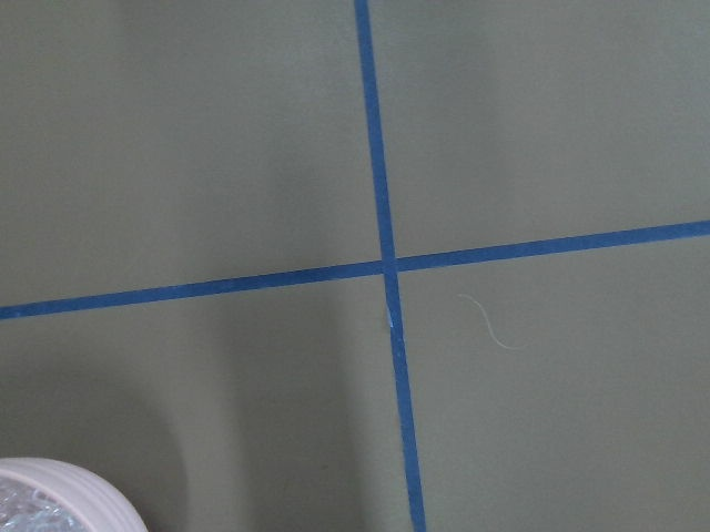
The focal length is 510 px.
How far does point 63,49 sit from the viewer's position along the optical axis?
40.3 cm

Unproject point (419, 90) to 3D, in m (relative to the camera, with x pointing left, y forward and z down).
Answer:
(-0.047, 0.376, -0.128)

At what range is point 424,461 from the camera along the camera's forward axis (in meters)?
0.368

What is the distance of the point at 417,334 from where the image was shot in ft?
1.218

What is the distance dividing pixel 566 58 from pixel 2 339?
0.475 m

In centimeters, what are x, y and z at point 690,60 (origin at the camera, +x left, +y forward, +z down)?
(-23.6, 36.0, -14.4)

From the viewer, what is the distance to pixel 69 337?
0.394 metres

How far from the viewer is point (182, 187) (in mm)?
390

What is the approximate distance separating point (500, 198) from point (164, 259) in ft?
0.833

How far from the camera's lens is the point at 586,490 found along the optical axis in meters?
0.358

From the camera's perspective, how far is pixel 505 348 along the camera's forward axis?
36.6cm

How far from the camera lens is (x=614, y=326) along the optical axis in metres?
0.360

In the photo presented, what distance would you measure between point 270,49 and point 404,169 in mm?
137

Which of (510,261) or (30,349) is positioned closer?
(510,261)

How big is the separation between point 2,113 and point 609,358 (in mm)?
497

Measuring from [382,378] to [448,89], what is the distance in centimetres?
21.7

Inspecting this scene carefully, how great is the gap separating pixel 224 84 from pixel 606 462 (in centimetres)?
39.0

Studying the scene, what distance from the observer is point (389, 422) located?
37.1 cm

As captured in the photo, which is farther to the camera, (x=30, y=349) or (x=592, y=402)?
(x=30, y=349)

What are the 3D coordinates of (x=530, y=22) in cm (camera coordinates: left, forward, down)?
(-12.6, 37.0, -17.5)

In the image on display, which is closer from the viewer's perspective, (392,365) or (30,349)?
(392,365)
